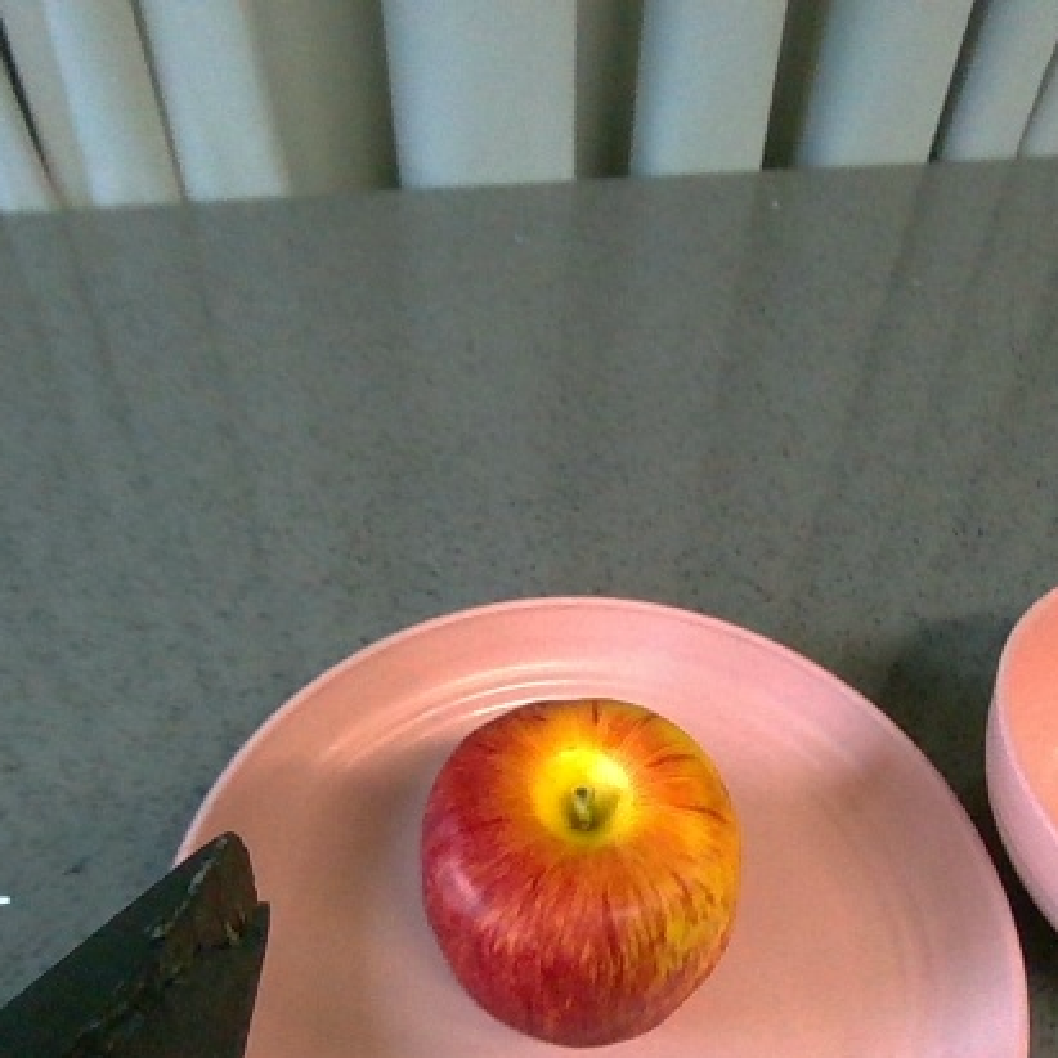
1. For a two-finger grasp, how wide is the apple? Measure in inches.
About 2.5 inches
